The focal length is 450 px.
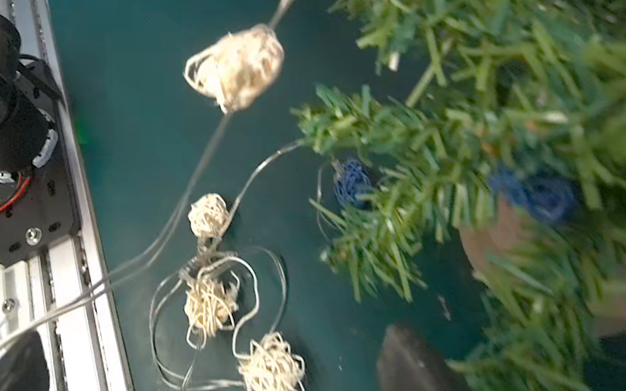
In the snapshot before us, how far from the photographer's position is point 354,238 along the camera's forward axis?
0.209 meters

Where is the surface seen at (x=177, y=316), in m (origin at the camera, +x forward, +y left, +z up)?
(0.324, 0.098, -0.080)

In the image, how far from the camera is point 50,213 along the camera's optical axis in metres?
0.346

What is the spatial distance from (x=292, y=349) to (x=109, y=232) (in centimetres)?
16.5

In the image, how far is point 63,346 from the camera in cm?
31.5

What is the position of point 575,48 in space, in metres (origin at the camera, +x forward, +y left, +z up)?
(0.135, -0.068, 0.038)

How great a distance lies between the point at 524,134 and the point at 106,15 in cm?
46.6

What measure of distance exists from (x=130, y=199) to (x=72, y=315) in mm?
94

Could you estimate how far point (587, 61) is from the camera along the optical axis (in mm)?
134

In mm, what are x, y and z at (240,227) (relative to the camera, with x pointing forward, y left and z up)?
(348, 58, -22)

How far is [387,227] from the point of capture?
0.197 metres

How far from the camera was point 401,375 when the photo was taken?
3.98 inches

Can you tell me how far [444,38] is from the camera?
0.511 ft

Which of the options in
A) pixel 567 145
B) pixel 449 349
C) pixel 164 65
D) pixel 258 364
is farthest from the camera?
pixel 164 65

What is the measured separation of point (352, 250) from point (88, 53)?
1.237 ft

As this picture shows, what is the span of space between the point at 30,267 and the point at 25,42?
262 mm

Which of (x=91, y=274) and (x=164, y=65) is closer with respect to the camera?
(x=91, y=274)

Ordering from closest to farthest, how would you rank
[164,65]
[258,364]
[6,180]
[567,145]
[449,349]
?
1. [567,145]
2. [258,364]
3. [449,349]
4. [6,180]
5. [164,65]

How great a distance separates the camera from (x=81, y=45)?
1.434 ft

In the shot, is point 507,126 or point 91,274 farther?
point 91,274

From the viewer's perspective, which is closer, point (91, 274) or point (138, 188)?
point (91, 274)

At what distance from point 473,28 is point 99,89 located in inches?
14.75

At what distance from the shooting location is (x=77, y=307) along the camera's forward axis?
12.80 inches
